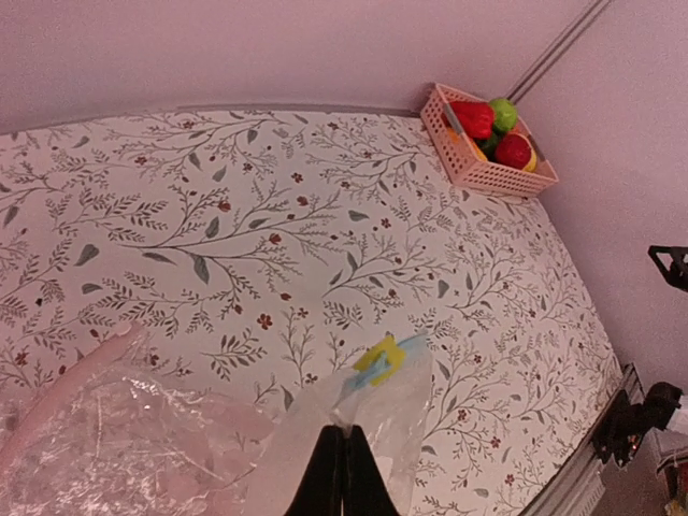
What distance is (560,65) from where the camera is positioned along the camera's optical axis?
0.70 metres

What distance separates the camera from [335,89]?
0.60m

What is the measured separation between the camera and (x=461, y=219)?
0.61 metres

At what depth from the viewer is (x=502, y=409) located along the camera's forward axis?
1.494ft

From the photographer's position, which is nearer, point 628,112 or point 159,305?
point 159,305

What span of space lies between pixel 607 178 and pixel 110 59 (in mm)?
963

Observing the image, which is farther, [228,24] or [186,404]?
[228,24]

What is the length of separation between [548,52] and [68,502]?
113.7cm

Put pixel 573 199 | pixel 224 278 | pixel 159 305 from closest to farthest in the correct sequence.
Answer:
pixel 159 305 < pixel 224 278 < pixel 573 199

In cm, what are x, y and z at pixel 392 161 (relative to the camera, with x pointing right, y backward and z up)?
(8.9, -60.5, 15.5)

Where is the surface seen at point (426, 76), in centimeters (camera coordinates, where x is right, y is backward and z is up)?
(17.0, -65.7, 35.0)

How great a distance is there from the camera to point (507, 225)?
0.67 meters

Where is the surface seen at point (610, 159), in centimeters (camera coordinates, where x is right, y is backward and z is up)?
(61.5, -66.4, 21.4)

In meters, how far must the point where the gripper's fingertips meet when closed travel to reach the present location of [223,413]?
0.27

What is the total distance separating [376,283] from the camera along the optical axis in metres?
0.47

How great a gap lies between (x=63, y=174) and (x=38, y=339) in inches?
7.95

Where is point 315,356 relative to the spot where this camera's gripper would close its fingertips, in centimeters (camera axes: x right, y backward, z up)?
(-2.8, -29.4, -6.0)

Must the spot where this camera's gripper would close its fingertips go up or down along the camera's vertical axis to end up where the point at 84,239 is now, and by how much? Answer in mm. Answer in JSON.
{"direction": "up", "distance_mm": 67}

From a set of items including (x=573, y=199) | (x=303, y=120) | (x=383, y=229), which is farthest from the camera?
(x=573, y=199)

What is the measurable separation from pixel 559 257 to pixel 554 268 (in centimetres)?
5.0

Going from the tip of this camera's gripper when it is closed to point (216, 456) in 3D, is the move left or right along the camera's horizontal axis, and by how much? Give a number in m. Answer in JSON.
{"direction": "left", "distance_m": 0.117}

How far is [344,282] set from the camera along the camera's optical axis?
1.475 feet

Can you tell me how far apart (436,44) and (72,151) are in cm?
61.2

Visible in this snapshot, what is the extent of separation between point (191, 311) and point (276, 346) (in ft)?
0.32

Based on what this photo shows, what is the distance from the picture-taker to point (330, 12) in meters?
0.45

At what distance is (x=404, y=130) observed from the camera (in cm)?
67.0

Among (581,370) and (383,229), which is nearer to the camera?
(383,229)
